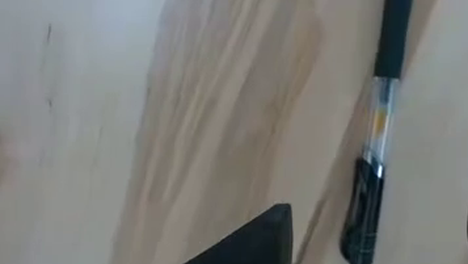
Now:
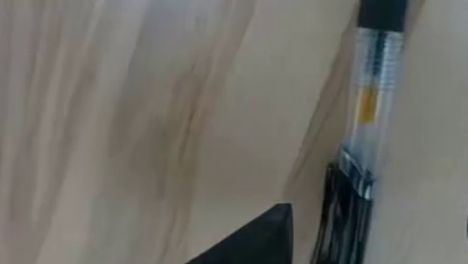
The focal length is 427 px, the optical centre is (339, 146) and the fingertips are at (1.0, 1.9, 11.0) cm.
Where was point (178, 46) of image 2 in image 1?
[267, 88]
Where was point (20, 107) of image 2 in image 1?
[166, 124]
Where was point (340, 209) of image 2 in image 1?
[365, 186]
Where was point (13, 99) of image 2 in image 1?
[163, 119]
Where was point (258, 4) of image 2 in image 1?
[317, 62]
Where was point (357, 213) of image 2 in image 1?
[375, 186]
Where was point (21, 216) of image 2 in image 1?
[157, 196]
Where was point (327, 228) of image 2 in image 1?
[355, 199]
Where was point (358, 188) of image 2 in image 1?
[376, 171]
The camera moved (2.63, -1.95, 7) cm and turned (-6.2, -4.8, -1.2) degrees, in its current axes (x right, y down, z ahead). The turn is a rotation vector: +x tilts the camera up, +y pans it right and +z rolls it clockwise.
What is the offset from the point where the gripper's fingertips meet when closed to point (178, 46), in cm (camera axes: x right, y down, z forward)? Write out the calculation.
Same point in image 1: (267, 88)
Lens distortion: small
With the camera's turn undone = (267, 88) rotated by (6.2, 4.8, 1.2) degrees = (304, 40)
Shift in x = 304 − 178 = 126 px
Pixels from centre = 304 − 339 = -35 px
Depth = (focal length × move right − pixels from centre × move ahead) ÷ shift = (427 × 2.63 − (-35) × 7) ÷ 126 = (1123.01 − (-245)) ÷ 126 = 1368.01 ÷ 126 = 10.9 cm
Right of the camera = (x − centre x) × depth ÷ focal length = (178 − 339) × 10.9 ÷ 427 = -4.1 cm
Down from the camera = (y − centre y) × depth ÷ focal length = (46 − 146) × 10.9 ÷ 427 = -2.6 cm
From the fingertips = (right, down, depth) − fingertips = (-4.1, -2.6, 10.9) − (1.0, 1.9, 11.0) = (-5.1, -4.5, -0.1) cm
Is that point where the fingertips would close? no
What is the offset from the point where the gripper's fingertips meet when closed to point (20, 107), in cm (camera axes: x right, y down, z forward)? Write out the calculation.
Same point in image 1: (166, 124)
Lens distortion: small
With the camera's turn undone = (166, 124) rotated by (6.2, 4.8, 1.2) degrees = (206, 75)
Shift in x = 206 − 20 = 186 px
Pixels from centre = 206 − 339 = -133 px
Depth = (focal length × move right − pixels from centre × move ahead) ÷ shift = (427 × 2.63 − (-133) × 7) ÷ 186 = (1123.01 − (-931)) ÷ 186 = 2054.01 ÷ 186 = 11.0 cm
Right of the camera ≈ -8.4 cm
Down from the camera ≈ -1.0 cm
From the fingertips = (right, down, depth) − fingertips = (-8.4, -1.0, 11.0) − (1.0, 1.9, 11.0) = (-9.4, -2.9, 0.0) cm
Is that point where the fingertips would close? no
